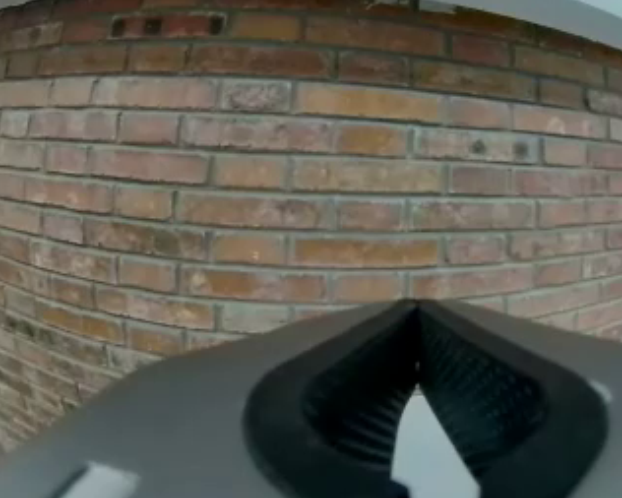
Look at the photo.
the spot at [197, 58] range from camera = 42.5 cm
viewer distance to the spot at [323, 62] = 40.2 cm
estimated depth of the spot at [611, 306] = 45.2 cm
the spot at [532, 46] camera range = 33.9 cm
